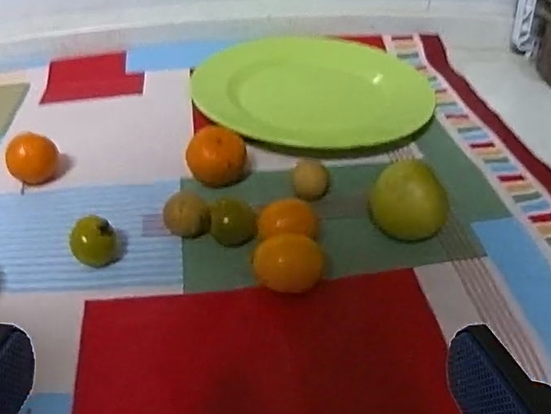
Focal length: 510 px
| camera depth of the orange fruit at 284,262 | 25.8 cm |
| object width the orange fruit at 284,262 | 3.8 cm |
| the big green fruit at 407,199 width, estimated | 4.9 cm |
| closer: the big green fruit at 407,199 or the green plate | the big green fruit |
